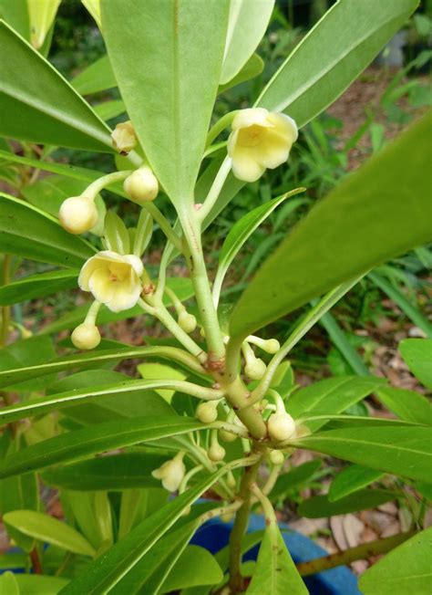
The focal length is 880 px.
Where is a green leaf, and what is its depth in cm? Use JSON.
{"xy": [107, 473], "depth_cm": 63.0}
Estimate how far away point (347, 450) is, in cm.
49.3
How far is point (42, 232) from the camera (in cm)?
49.1
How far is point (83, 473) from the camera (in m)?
0.627
